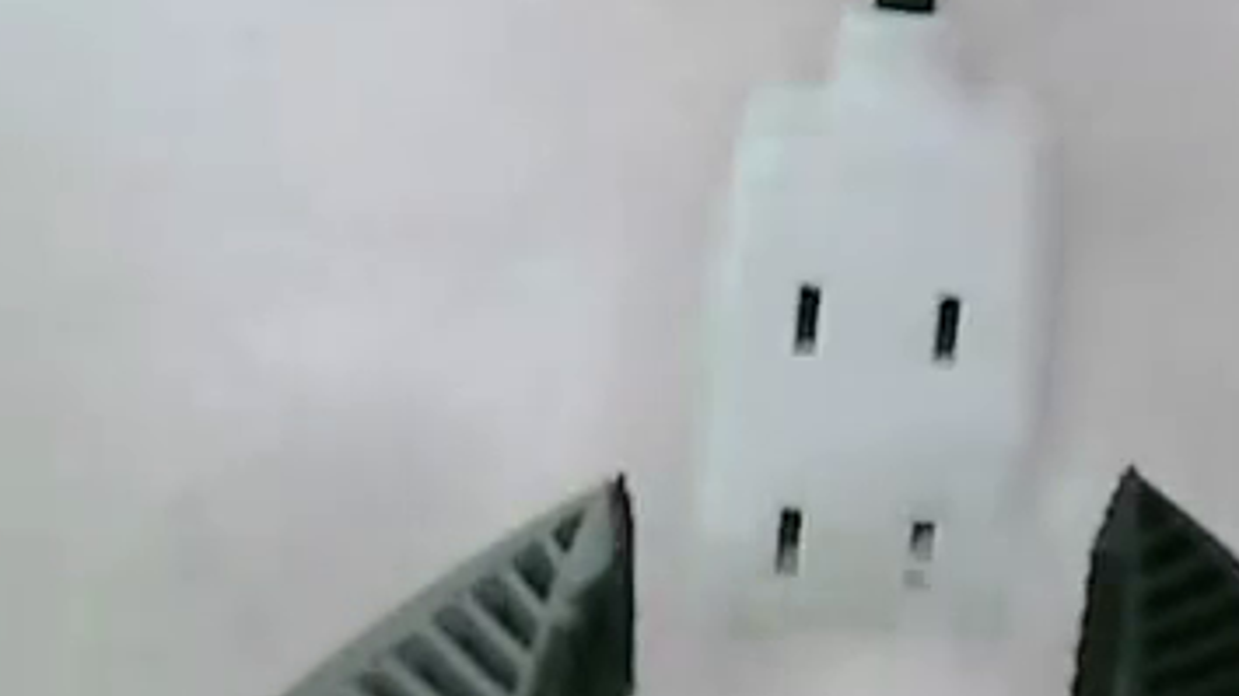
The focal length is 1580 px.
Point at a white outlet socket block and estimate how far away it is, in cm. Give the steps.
Position in the image: (880, 316)
Edges: (708, 311), (1044, 332)
Size in pixels = sqrt((1044 - 708)**2 + (332 - 311)**2) = 337 px
Real size ~ 3.3 cm
Distance from the camera = focal length * real size / size in pixels = 1580 * 3.3 / 337 = 15.5 cm
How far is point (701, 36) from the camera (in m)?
0.148
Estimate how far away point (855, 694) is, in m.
0.173
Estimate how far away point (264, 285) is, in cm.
16.1
